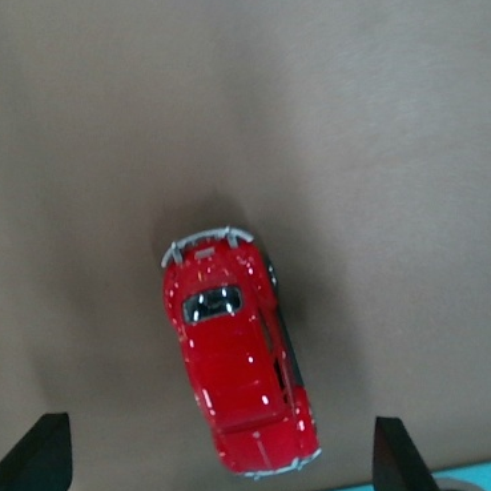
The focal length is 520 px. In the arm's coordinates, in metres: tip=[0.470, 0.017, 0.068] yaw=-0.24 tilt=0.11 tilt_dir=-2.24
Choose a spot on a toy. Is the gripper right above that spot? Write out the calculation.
Toy: at (221, 286)
Spot straight below the gripper: (235, 386)
Error right in the image ≈ -0.005 m
Error up in the image ≈ 0.038 m
Image right, in the arm's axes = (cos(yaw), sin(yaw)) = (cos(-0.24), sin(-0.24)) = (0.971, -0.238)
Image up, in the arm's axes = (-sin(yaw), cos(yaw)) = (0.238, 0.971)
Move = error right × image right + error up × image up = -0.005 × (0.971, -0.238) + 0.038 × (0.238, 0.971) = (0.004, 0.038) m
Target = tip + move = (0.470, 0.017) + (0.004, 0.038) = (0.474, 0.055) m
Length of the move = √(0.004² + 0.038²) = 0.038 m
Lined up (within 0.02 m)? 0.038 ≥ 0.02, so no
